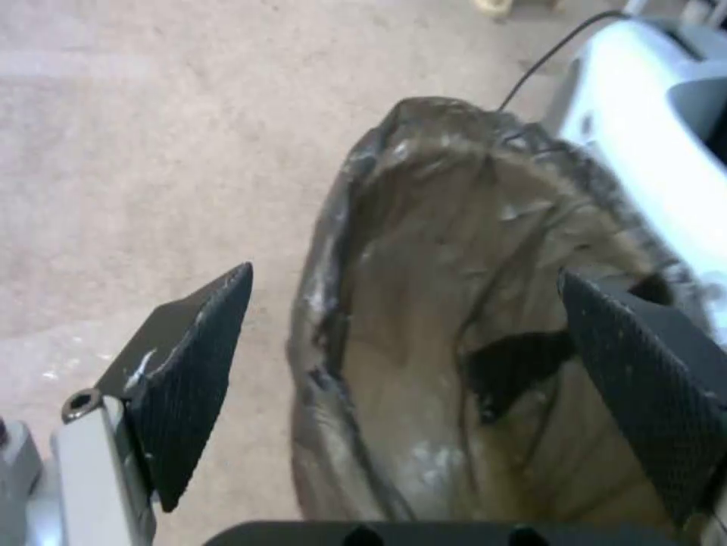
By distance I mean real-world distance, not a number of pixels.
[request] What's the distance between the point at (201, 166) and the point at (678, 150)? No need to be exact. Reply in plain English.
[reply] Straight-line distance, the point at (201, 166) to the point at (678, 150): 0.61 m.
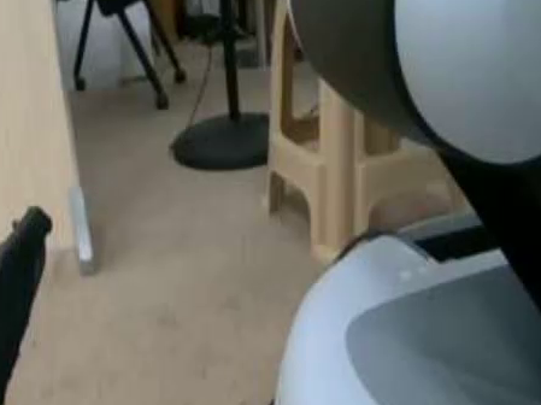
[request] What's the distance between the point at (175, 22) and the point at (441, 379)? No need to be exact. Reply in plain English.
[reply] Straight-line distance, the point at (175, 22) to the point at (441, 379): 3.11 m.
